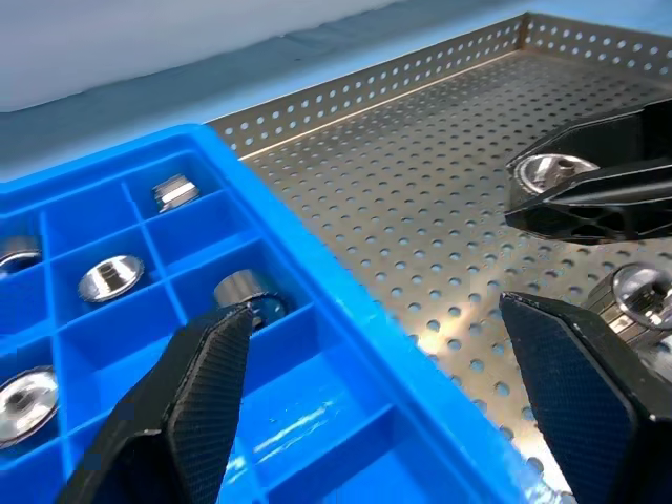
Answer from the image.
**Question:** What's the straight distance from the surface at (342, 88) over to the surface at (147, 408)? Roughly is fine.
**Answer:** approx. 15 in

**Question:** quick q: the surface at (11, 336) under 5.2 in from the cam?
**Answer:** no

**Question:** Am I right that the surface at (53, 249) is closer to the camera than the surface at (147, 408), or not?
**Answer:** no

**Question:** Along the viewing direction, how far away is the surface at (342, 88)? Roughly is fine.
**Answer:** approx. 15 in

